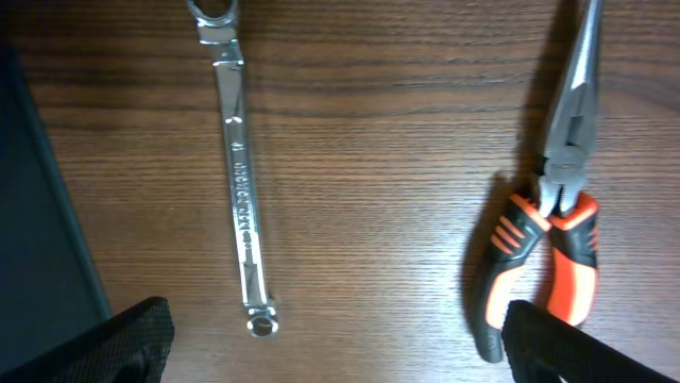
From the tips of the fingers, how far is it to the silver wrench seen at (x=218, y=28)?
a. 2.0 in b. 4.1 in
b. 4.1 in
